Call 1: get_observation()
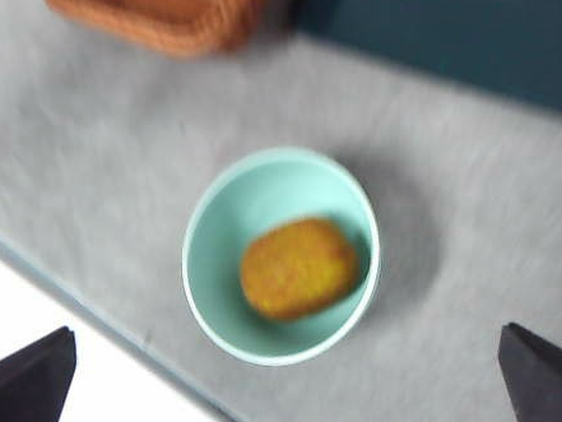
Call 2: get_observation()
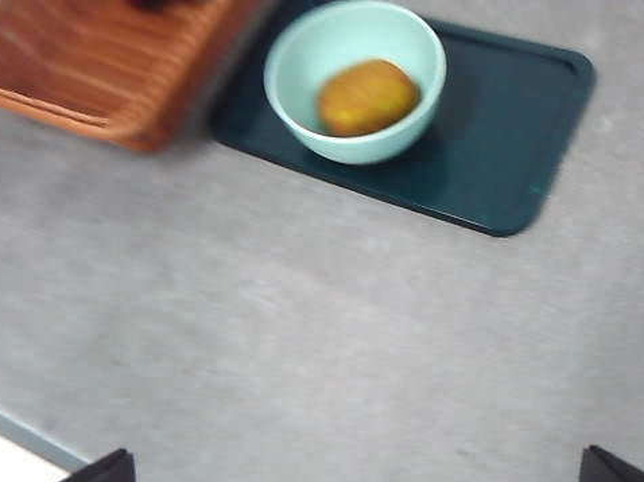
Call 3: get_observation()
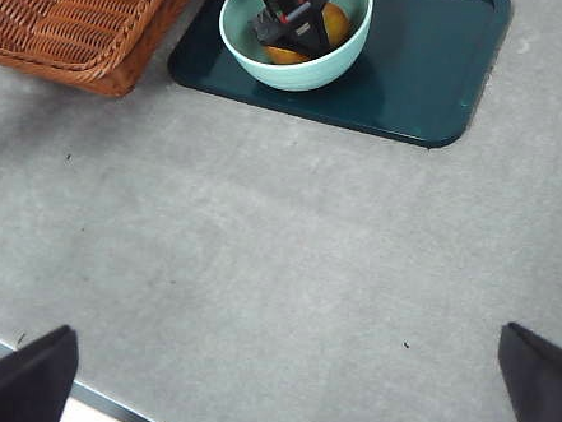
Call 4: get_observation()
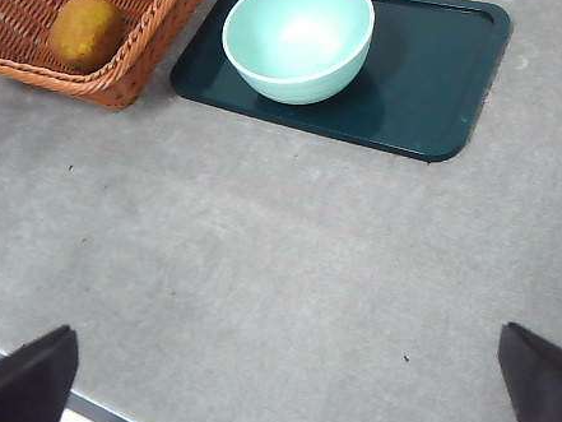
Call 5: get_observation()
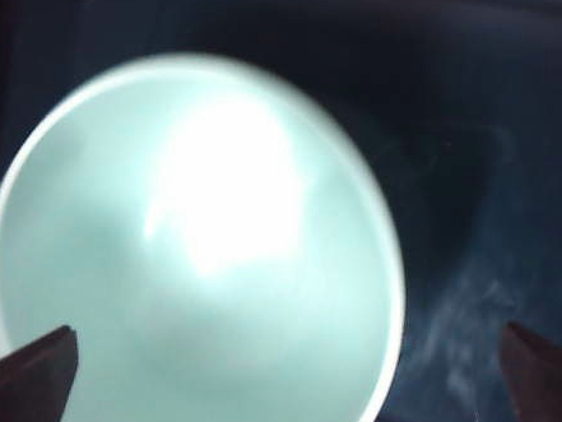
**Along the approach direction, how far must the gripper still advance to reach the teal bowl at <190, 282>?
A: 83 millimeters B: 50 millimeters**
A

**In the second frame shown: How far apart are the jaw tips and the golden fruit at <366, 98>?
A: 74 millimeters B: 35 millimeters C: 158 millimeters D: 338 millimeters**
D

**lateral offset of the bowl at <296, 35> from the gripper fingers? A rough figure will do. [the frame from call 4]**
right by 7 millimeters

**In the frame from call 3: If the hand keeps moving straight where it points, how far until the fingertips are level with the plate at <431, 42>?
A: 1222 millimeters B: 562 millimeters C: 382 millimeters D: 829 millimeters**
C

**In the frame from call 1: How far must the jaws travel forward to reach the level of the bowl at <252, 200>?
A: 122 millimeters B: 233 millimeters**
B

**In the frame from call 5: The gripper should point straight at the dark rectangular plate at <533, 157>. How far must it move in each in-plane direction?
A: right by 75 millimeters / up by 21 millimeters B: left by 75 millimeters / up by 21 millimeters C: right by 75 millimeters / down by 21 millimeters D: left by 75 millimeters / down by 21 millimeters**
A

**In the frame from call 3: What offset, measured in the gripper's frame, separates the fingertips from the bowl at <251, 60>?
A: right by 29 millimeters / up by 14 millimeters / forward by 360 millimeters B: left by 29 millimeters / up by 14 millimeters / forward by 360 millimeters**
B

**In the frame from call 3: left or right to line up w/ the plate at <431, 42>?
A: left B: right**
B

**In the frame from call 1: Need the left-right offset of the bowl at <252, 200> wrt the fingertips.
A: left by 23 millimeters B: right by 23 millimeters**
A

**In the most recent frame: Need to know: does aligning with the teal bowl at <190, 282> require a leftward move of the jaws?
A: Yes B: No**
A

